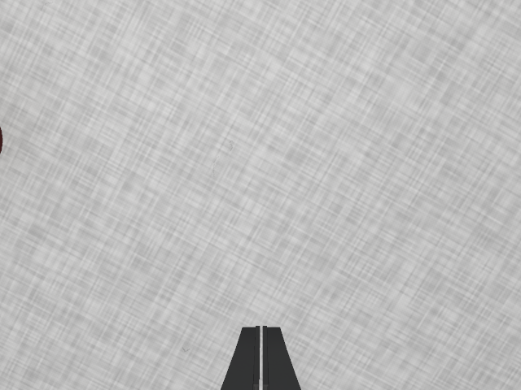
do i go right to grab pixel x=457, y=39?
Answer: yes
Checking alignment with pixel x=506, y=80: does the arm go left or right?
Answer: right
Is the separation between pixel x=349, y=120 and the tool tip below 0.04m?
Answer: no
Teleop check — nudging the hand 0.08m forward, would it still be short of pixel x=506, y=80?
Answer: no
Advance the TCP 0.02m along its approach direction: would it remain short of pixel x=457, y=39?
Answer: yes
From the camera's perspective on the wrist, up or down to point at pixel x=506, y=80?
Answer: up
